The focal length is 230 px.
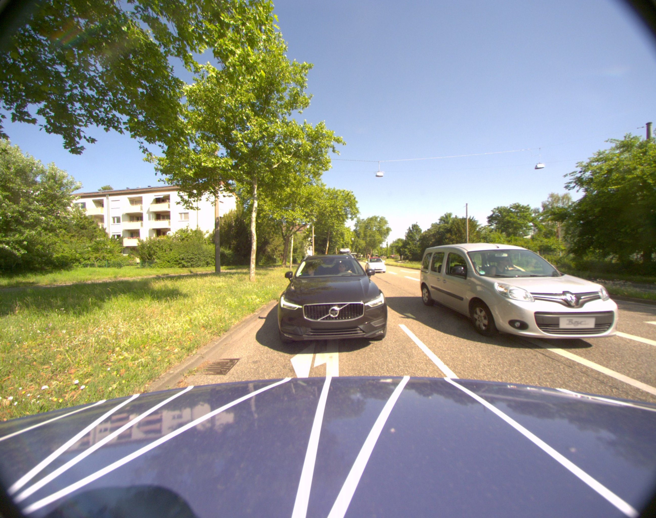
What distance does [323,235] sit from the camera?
48.6 meters

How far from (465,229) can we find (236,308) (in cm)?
4763

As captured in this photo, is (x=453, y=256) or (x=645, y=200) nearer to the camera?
(x=453, y=256)

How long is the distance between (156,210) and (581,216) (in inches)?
1956

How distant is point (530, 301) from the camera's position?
358 cm

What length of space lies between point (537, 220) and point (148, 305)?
24.9 m

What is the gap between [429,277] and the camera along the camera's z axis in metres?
6.43

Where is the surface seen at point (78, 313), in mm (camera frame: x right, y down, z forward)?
(-6702, 1393, 6148)

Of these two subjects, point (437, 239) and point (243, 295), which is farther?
point (437, 239)

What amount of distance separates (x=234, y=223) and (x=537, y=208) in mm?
65315

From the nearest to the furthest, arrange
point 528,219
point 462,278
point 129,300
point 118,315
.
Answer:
1. point 462,278
2. point 118,315
3. point 129,300
4. point 528,219

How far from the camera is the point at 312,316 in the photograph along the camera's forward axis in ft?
11.5

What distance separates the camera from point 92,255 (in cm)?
2590

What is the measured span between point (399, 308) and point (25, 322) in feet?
29.7

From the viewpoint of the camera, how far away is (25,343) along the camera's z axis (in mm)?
4030

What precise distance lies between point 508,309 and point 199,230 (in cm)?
3541

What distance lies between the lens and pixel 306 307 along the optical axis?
3.52m

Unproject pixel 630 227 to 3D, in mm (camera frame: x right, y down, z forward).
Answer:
(17683, -1991, 13504)

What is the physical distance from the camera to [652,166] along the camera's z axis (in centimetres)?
1247

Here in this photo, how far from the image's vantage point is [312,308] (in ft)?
11.7

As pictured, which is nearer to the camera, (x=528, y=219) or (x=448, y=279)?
(x=448, y=279)

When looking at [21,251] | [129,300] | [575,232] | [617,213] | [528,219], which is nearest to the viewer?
[129,300]

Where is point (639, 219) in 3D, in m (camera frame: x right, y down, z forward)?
(18.00, -2.42, 13.38)
